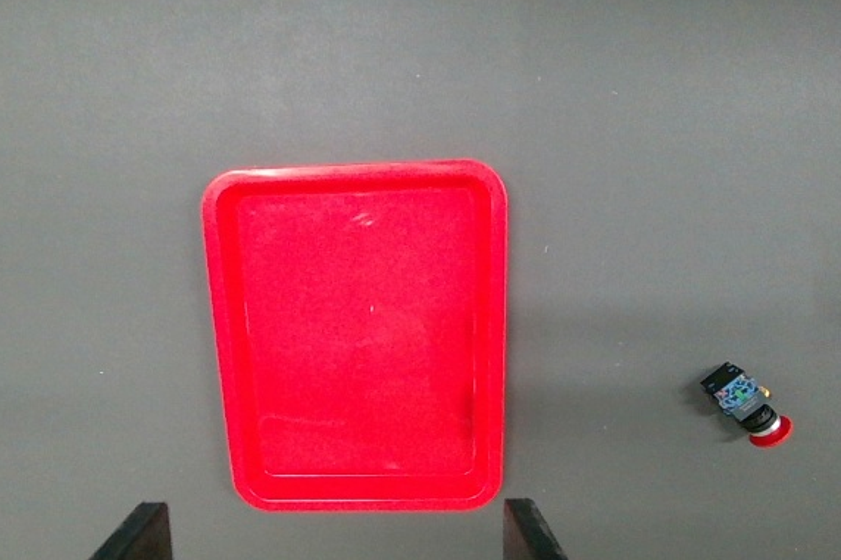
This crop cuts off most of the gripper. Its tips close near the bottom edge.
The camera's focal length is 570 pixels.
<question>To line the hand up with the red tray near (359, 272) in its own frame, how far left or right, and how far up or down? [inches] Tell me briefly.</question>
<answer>Shift 0.2in left and 3.0in up.</answer>
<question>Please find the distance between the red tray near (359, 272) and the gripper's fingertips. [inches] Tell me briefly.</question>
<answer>Distance from the fingertips to the red tray: 15.1in.</answer>
